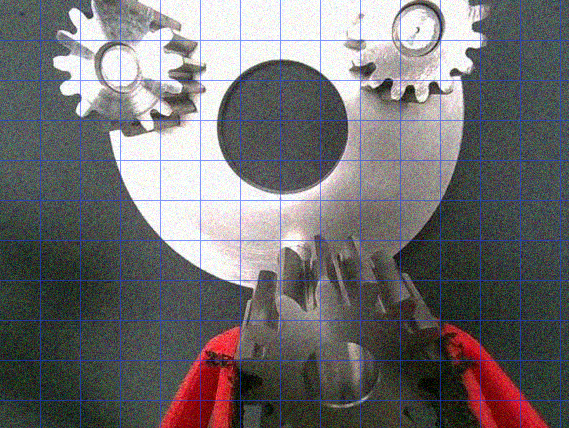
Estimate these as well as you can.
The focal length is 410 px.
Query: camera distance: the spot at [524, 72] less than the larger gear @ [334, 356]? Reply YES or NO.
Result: NO
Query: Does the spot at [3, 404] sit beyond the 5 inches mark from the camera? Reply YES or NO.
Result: YES
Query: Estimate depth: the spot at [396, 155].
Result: 6.4 inches
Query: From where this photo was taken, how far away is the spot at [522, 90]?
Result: 6.1 inches
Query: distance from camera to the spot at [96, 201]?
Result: 7.2 inches
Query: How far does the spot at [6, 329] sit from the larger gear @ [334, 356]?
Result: 7.4 inches
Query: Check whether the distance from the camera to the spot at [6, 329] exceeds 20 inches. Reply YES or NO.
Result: NO
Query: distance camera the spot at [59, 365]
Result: 8.2 inches
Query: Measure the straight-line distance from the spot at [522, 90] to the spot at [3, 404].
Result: 11.3 inches
